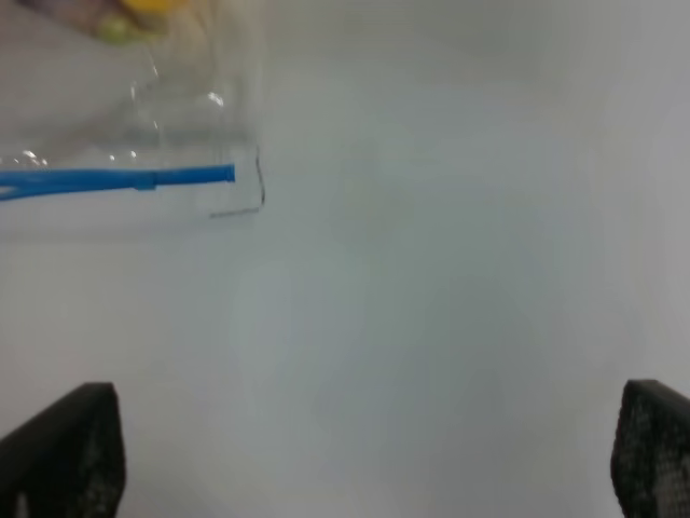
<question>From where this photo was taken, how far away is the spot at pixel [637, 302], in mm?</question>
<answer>335</answer>
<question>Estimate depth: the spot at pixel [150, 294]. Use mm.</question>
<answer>399</answer>
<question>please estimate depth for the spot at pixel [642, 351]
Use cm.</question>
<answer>33</answer>
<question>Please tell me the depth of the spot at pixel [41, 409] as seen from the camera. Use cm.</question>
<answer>40</answer>
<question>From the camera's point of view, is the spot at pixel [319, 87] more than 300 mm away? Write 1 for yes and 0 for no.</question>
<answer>1</answer>
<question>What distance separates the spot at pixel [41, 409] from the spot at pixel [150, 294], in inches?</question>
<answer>4</answer>
